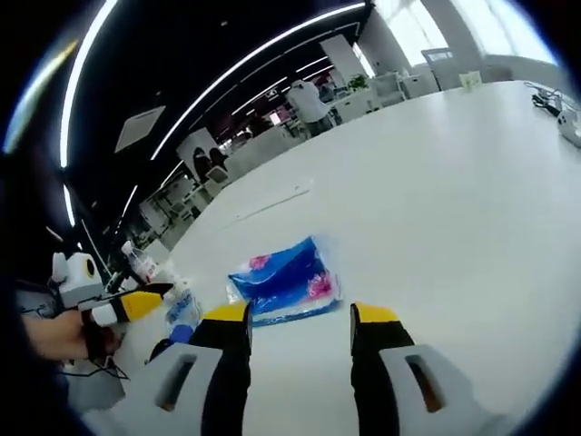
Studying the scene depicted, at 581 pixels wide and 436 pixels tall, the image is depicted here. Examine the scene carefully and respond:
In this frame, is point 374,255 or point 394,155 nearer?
point 374,255

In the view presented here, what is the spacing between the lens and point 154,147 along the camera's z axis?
11.955 ft

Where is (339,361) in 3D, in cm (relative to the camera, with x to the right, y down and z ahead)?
(3.2, 11.3, 12.1)

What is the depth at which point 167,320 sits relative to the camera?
278mm

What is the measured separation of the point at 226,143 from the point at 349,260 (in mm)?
3891

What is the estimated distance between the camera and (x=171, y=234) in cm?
414.0

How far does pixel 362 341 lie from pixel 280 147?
114.9cm

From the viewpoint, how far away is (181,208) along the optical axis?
4279 mm

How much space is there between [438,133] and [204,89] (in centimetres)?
447.7

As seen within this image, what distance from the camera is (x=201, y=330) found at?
0.069 metres

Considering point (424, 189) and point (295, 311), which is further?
point (424, 189)

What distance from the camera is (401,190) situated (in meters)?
0.243

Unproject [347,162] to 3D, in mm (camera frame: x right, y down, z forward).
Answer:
(113, -138, 425)

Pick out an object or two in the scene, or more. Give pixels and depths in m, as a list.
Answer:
- white pack (169,275): 0.319 m
- blue pack (282,280): 0.211 m

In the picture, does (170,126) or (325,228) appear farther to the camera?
(170,126)

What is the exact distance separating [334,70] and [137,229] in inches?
273.73

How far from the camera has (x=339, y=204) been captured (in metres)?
0.303

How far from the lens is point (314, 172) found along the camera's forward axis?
484 millimetres
